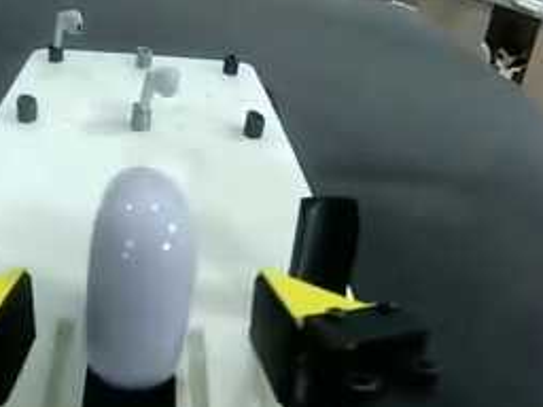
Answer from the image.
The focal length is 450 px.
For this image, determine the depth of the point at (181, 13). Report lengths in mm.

407 millimetres

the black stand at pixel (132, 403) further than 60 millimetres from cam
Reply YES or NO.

YES

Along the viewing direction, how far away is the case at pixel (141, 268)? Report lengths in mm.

86 millimetres

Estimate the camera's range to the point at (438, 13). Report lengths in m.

1.386 metres

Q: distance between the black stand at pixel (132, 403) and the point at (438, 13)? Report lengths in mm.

1586 millimetres

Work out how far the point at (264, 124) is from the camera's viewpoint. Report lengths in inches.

9.2 inches

